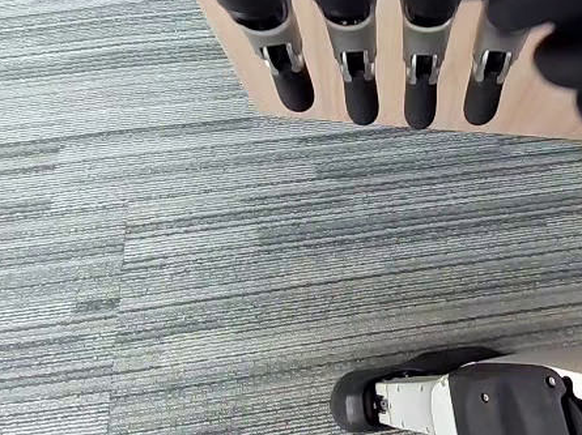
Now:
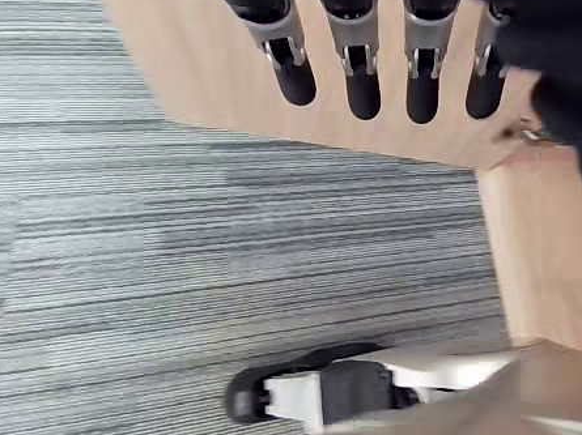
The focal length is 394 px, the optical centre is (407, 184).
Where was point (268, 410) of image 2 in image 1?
[381, 419]
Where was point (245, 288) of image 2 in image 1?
[344, 284]
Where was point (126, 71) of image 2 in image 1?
[217, 73]
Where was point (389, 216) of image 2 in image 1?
[491, 202]
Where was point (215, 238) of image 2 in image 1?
[310, 233]
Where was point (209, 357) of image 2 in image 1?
[313, 358]
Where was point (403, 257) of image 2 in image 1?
[513, 249]
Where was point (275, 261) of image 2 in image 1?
[372, 256]
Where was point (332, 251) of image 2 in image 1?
[432, 244]
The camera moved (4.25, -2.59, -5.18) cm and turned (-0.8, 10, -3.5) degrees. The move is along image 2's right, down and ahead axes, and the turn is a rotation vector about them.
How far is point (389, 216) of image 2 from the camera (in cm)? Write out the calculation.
Match in image 1: (491, 202)
Lens distortion: small
With the camera's turn undone = (491, 202) rotated by (0.8, -10, 3.5) degrees = (420, 199)
Shift in x = 420 − 389 = 31 px
Pixels from centre = 420 − 407 = 13 px
Depth = (focal length × move right − pixels from centre × move ahead) / shift = (394 × 4.25 − 13 × (-5.18)) / 31 = (1674.5 − (-67.34)) / 31 = 1741.84 / 31 = 56.2 cm
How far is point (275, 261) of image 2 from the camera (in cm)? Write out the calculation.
Match in image 1: (372, 256)
Lens distortion: small
With the camera's turn undone = (372, 256) rotated by (0.8, -10, 3.5) degrees = (297, 248)
Shift in x = 297 − 275 = 22 px
Pixels from centre = 297 − 407 = -110 px
Depth = (focal length × move right − pixels from centre × move ahead) / shift = (394 × 4.25 − (-110) × (-5.18)) / 22 = (1674.5 − 569.8) / 22 = 1104.7 / 22 = 50.2 cm
